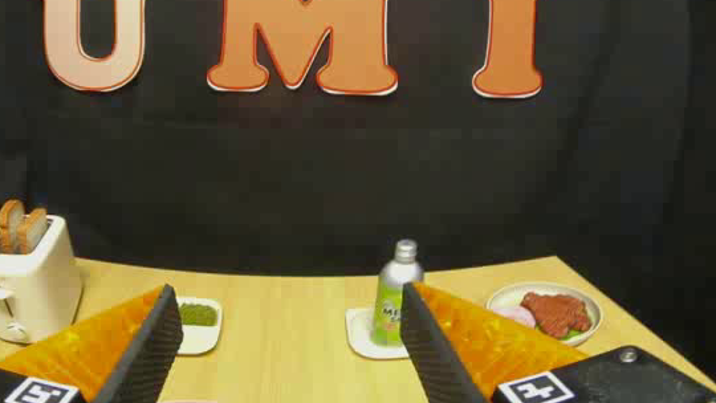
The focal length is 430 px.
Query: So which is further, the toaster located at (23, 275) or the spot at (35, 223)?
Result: The spot at (35, 223).
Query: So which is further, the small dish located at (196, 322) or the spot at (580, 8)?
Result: The spot at (580, 8).
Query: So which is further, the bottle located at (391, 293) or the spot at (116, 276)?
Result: The spot at (116, 276).
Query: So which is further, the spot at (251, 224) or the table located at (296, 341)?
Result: The spot at (251, 224).
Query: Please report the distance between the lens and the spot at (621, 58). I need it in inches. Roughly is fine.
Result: About 30 inches.
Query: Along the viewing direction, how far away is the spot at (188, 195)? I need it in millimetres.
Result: About 816 millimetres.
